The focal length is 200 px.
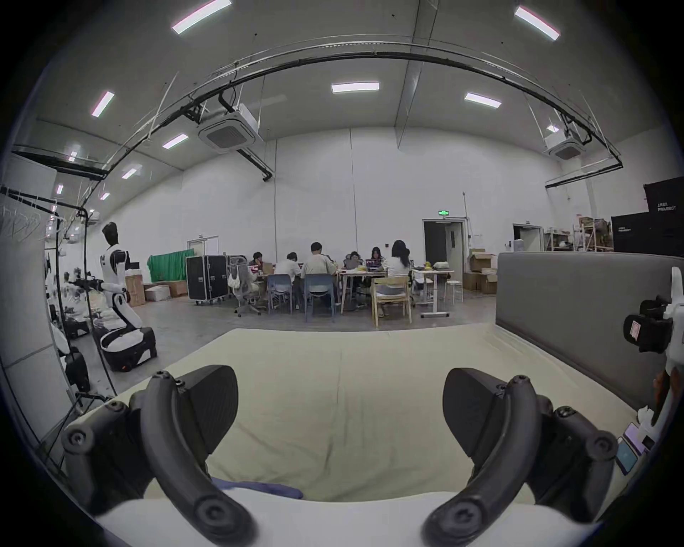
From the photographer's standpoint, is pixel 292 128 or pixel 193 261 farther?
pixel 292 128

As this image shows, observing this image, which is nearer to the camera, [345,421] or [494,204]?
[345,421]

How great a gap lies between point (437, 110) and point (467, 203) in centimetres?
319.1

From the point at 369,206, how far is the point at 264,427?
241.12 inches

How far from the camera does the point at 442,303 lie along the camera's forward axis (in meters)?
3.989

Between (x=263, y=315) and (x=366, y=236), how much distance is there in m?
3.761

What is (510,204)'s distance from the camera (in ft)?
17.836

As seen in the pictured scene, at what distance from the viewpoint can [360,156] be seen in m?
5.814

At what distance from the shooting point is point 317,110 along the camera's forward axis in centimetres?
468.7

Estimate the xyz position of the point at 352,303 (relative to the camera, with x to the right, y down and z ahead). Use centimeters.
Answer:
(23.4, 64.4, 438.9)

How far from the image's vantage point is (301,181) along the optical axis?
6049 mm

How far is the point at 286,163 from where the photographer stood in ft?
19.822

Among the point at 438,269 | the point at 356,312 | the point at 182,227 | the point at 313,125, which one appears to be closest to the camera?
the point at 438,269

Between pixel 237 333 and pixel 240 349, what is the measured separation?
0.320m

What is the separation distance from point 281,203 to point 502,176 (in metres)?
8.080

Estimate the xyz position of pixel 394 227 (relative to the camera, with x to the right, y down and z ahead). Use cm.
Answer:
(159.2, -142.4, 592.4)

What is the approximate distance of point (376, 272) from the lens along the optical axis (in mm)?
3359

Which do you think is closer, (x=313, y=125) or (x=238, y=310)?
(x=238, y=310)

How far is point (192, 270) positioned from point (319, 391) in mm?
5311

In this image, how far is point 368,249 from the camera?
19.829 feet

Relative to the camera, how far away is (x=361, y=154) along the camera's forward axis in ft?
19.050

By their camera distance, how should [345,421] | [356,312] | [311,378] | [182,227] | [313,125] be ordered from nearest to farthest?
[345,421], [311,378], [356,312], [313,125], [182,227]

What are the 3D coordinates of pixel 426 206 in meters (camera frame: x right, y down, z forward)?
(2.631, -2.124, 5.774)
